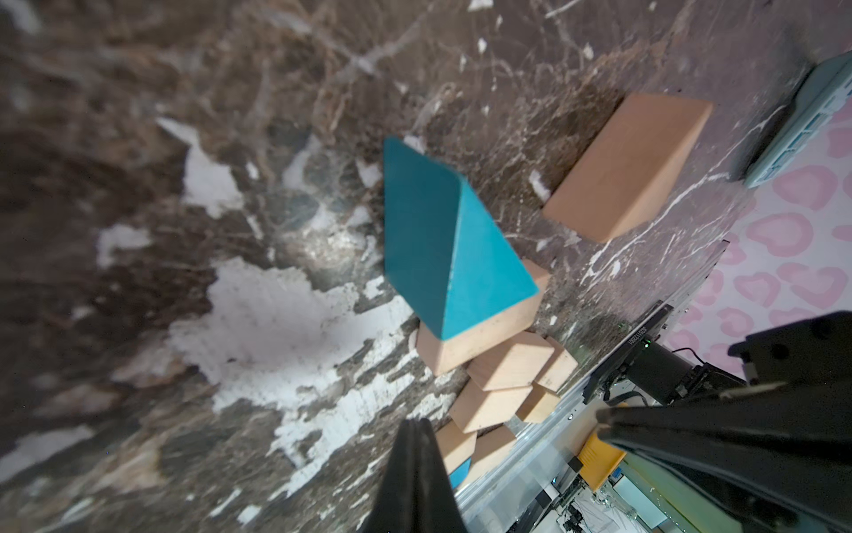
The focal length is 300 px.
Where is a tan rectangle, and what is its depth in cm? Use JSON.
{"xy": [507, 367], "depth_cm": 15.4}
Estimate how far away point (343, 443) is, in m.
0.128
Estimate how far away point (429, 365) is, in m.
0.116
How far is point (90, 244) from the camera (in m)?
0.052
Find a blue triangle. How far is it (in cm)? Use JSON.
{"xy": [454, 267], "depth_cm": 6.3}
